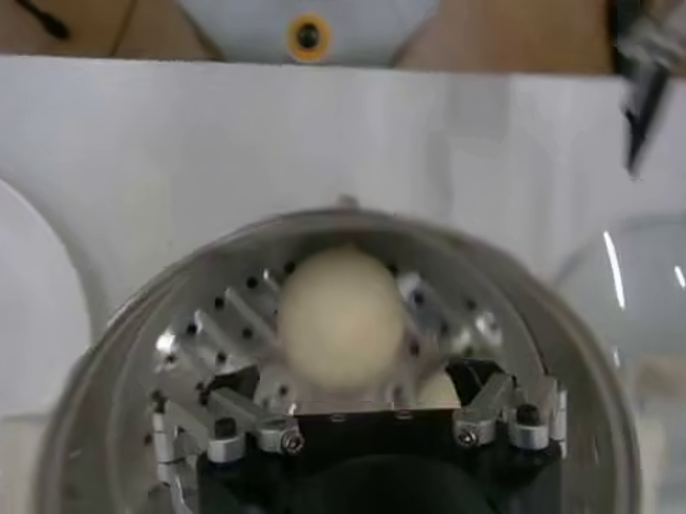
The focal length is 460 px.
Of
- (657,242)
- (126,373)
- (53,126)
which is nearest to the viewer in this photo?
(126,373)

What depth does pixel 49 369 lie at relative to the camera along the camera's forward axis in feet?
1.30

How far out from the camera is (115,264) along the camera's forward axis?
1.320ft

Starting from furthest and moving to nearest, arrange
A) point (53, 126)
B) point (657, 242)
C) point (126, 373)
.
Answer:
point (657, 242) → point (53, 126) → point (126, 373)

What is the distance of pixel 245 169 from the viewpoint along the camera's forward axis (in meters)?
0.41

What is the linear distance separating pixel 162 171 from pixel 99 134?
0.195 ft

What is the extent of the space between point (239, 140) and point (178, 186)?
2.65 inches

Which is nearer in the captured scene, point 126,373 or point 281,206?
point 126,373

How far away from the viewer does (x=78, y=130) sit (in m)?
0.39

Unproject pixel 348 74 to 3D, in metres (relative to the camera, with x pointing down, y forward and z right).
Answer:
(-0.160, 0.407, 0.005)

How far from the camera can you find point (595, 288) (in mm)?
448

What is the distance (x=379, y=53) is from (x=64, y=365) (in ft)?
2.59

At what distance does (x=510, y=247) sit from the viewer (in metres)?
0.44

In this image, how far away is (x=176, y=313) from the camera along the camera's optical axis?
0.868 ft

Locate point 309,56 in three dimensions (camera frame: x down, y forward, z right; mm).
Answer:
(-390, 901, -66)

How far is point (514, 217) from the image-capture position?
43.9cm

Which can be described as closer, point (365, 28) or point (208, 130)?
point (208, 130)

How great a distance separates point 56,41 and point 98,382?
105.3cm

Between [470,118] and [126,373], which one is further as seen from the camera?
[470,118]

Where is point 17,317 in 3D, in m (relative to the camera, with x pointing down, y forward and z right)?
(0.053, 0.392, -0.286)

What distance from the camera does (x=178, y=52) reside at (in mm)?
1027

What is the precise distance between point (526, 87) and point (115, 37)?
0.94m

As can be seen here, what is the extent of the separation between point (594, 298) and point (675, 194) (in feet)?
0.43
